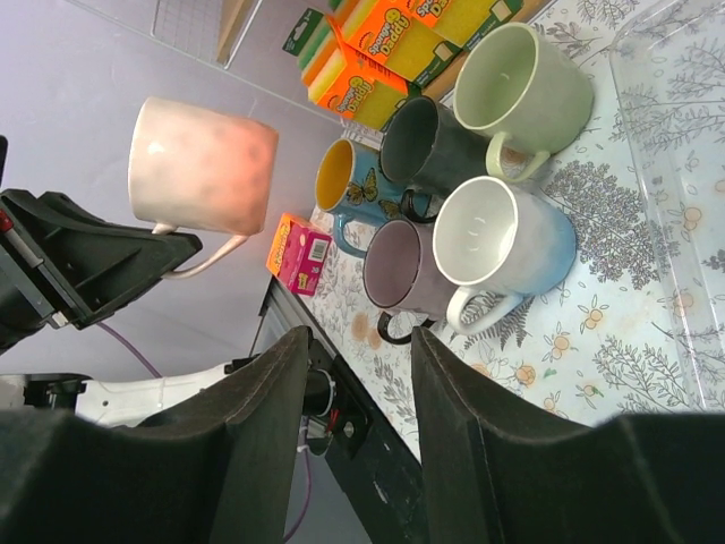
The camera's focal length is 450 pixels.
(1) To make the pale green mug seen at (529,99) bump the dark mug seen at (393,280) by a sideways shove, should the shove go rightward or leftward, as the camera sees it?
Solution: Leftward.
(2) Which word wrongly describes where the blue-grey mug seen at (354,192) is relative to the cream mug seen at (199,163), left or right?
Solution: Left.
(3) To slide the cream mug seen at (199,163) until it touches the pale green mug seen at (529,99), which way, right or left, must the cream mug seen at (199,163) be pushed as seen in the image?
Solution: Right.
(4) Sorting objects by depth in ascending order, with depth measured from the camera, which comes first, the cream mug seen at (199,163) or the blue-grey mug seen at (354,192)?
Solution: The cream mug.
